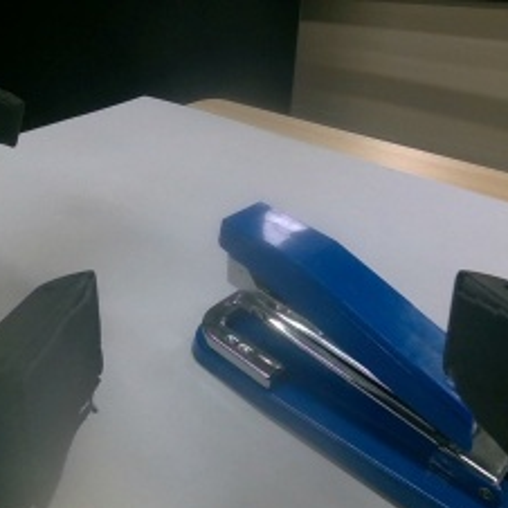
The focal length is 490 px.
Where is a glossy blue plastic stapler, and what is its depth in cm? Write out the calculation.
Position in the image: (318, 342)
Edges: (315, 447), (419, 314)
Size in the image = √((419 - 315)² + (447 - 314)²) = 169 px
Actual size ≈ 5.9 cm
Depth = focal length · actual size / size in the image = 490 · 5.9 / 169 = 17.1 cm
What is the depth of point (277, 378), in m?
0.183
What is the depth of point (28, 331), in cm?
7.6
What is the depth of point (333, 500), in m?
0.156
